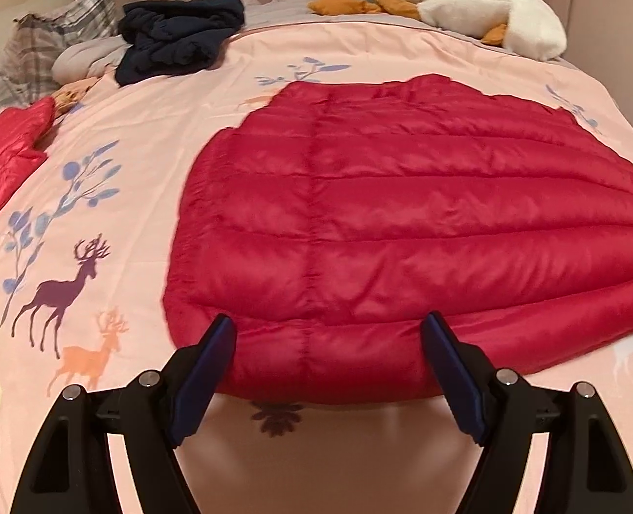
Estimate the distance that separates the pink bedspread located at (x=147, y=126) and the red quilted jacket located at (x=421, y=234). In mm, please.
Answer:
395 mm
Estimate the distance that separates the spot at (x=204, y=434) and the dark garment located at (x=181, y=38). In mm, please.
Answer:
639 mm
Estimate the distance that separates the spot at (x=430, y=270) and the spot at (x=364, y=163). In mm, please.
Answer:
62 mm
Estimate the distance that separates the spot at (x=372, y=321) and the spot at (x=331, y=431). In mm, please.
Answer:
63 mm
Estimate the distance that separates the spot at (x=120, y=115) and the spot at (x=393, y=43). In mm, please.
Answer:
539 mm
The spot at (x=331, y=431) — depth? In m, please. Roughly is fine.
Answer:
0.13 m
